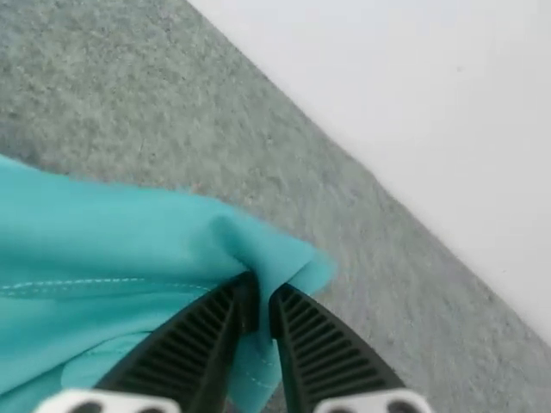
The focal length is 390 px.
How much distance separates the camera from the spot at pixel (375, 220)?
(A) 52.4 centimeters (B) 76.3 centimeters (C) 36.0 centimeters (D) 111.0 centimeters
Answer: (C) 36.0 centimeters
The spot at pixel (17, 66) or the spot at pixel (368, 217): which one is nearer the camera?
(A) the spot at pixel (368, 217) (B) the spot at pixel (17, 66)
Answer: (B) the spot at pixel (17, 66)
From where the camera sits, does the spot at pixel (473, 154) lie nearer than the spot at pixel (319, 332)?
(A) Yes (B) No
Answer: (B) No
